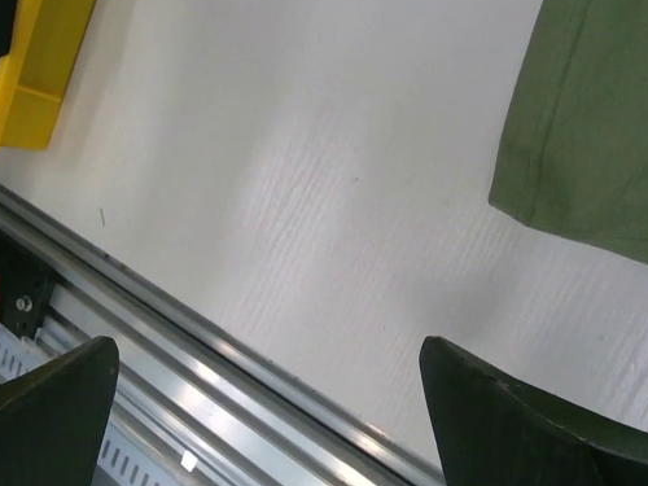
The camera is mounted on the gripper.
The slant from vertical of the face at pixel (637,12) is 61 degrees.
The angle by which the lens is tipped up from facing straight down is 24 degrees.
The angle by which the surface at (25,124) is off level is 79 degrees.
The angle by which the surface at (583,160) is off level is 3 degrees.
